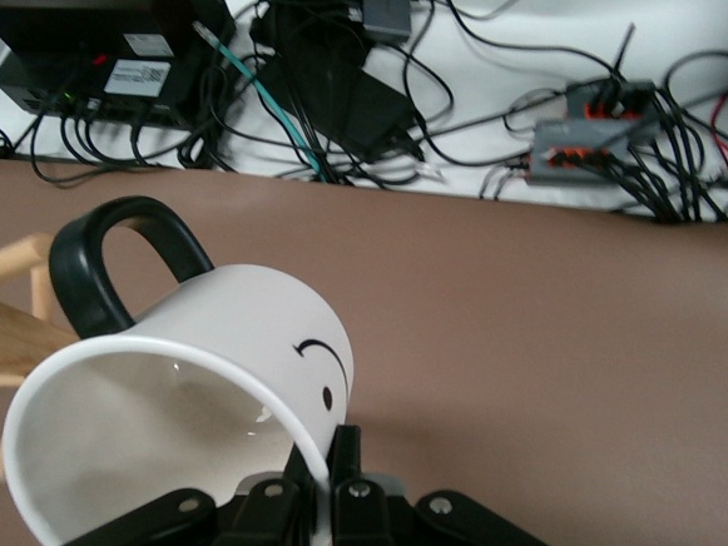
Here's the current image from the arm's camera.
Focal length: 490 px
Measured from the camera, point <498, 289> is 0.482 m away.
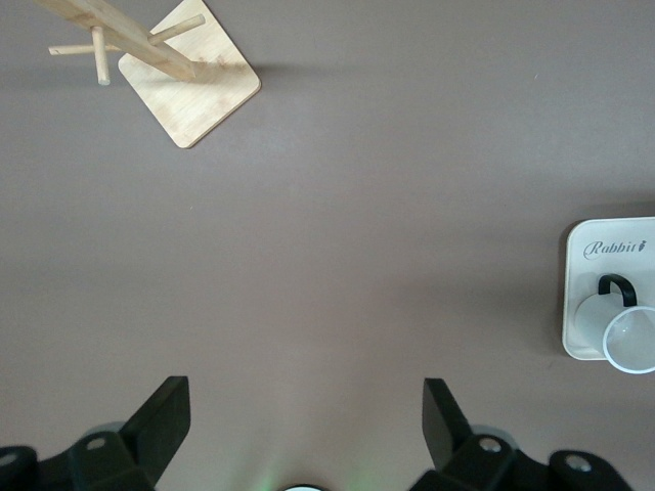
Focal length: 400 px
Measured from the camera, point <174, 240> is 0.634 m away.
